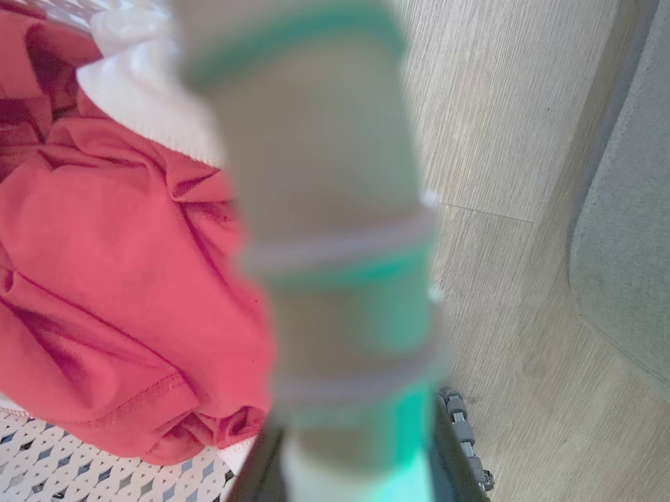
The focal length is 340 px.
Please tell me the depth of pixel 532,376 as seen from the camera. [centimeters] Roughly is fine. 43 centimeters
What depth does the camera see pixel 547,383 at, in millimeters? 432 millimeters
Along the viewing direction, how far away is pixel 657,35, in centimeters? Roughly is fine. 24 centimeters
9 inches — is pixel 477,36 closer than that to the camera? no
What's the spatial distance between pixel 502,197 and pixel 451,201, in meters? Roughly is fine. 0.06 meters
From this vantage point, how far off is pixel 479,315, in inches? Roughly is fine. 17 inches
